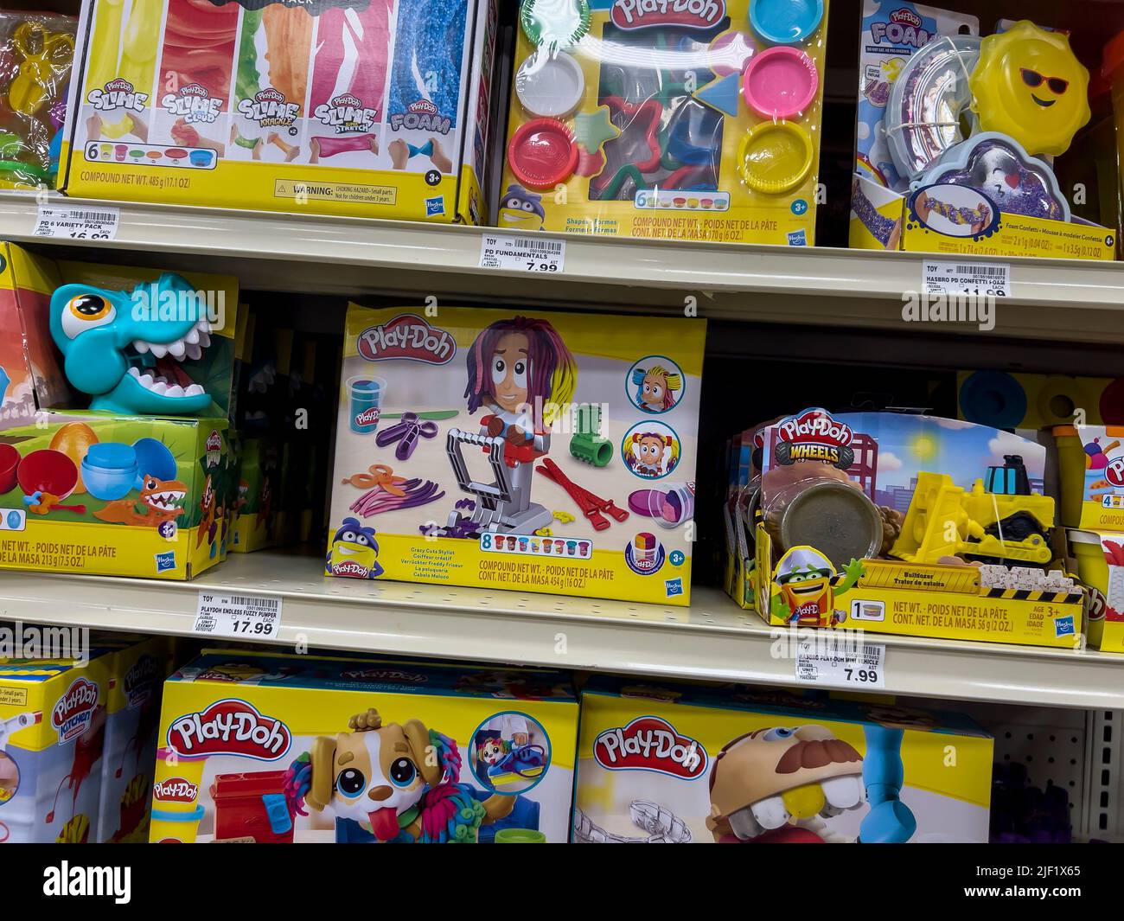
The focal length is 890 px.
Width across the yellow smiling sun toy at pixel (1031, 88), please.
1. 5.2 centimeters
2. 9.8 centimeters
2
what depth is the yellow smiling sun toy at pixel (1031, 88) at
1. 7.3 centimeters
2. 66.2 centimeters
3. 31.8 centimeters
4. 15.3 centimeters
2
